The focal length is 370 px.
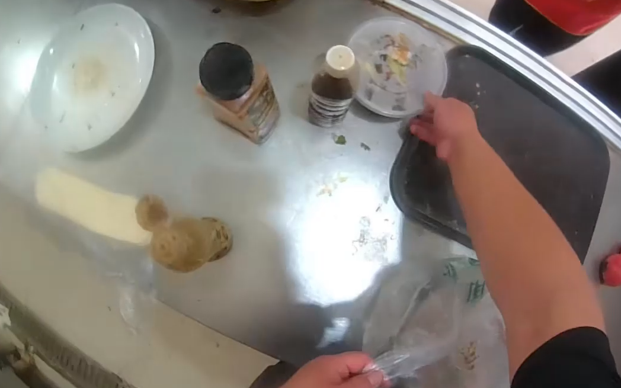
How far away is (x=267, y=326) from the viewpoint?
57.5cm

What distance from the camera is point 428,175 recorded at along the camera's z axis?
597mm

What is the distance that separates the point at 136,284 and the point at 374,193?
0.424m

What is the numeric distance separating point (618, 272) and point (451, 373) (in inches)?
17.01

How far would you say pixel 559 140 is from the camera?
22.97 inches

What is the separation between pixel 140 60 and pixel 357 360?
572 millimetres

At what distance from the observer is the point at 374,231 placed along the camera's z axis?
590 millimetres

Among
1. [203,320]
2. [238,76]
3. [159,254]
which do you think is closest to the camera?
[159,254]

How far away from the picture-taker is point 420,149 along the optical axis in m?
0.600

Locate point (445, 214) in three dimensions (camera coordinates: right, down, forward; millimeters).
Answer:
(227, 37, 589)

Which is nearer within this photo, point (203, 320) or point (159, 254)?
point (159, 254)

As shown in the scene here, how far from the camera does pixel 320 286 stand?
1.900ft

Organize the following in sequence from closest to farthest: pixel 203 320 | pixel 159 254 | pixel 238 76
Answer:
pixel 159 254 → pixel 238 76 → pixel 203 320

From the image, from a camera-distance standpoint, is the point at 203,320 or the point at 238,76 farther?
the point at 203,320

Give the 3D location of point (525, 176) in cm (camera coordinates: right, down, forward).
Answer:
(40.3, -2.8, 60.2)

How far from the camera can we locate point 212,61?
379mm

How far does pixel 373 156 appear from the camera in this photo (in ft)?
1.970

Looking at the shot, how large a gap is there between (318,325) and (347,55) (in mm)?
423

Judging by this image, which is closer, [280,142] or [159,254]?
[159,254]

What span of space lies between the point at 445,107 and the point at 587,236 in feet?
1.449

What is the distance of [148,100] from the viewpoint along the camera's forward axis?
565mm

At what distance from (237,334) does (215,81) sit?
40.5 cm

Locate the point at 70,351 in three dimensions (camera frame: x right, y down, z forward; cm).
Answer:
(-109.3, 73.8, 128.3)
